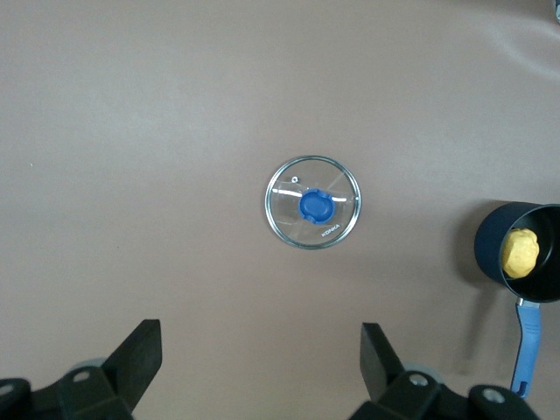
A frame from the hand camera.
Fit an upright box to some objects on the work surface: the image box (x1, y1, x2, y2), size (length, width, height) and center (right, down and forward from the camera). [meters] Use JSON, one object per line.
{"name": "glass pot lid", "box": [265, 156, 360, 249], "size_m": [0.170, 0.168, 0.050], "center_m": [0.061, -0.009, 0.598]}

